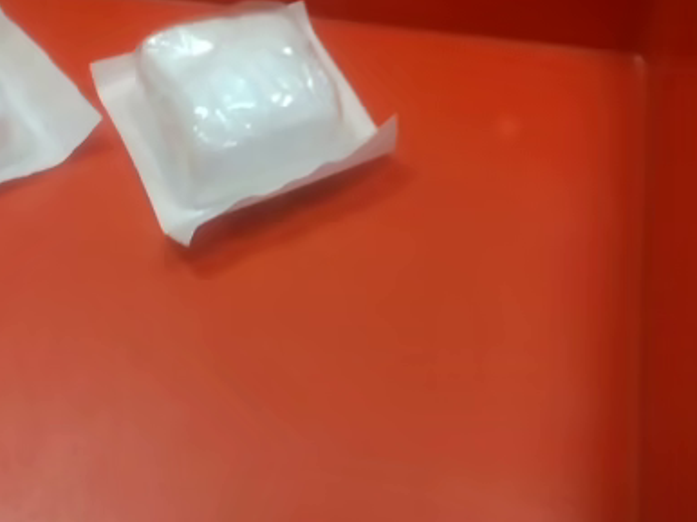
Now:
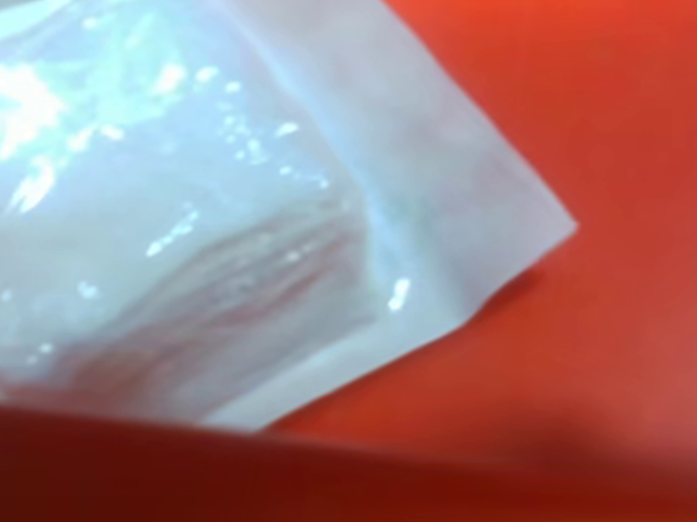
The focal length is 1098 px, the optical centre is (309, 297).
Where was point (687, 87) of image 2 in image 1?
[58, 441]
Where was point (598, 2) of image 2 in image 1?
[28, 374]
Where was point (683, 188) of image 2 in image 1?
[32, 513]
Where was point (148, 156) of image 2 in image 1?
out of view
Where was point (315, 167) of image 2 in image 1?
out of view
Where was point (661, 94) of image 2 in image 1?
[42, 445]
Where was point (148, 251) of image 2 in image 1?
out of view
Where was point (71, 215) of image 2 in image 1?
out of view
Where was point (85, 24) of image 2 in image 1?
out of view
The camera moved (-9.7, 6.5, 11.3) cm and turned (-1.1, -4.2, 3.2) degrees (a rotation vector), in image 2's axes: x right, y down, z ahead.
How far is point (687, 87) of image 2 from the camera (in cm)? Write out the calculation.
Same point in image 1: (58, 441)
Lens distortion: small
Without the rotation = (58, 441) rotated by (1.1, 4.2, -3.2) degrees = (150, 429)
Parallax in x = 150 - 687 = -537 px
Pixels from centre = 150 - 309 = -159 px
Depth = (focal length * move right - pixels from centre * move ahead) / parallax = (1098 * (-9.7) - (-159) * 11.3) / (-537) = (-10650.6 - (-1796.7)) / (-537) = -8853.9 / (-537) = 16.5 cm
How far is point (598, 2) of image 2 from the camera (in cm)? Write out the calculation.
Same point in image 1: (28, 374)
Lens distortion: small
Without the rotation = (28, 374) rotated by (1.1, 4.2, -3.2) degrees = (117, 365)
Parallax in x = 117 - 598 = -481 px
Pixels from centre = 117 - 309 = -192 px
Depth = (focal length * move right - pixels from centre * move ahead) / parallax = (1098 * (-9.7) - (-192) * 11.3) / (-481) = (-10650.6 - (-2169.6)) / (-481) = -8481 / (-481) = 17.6 cm
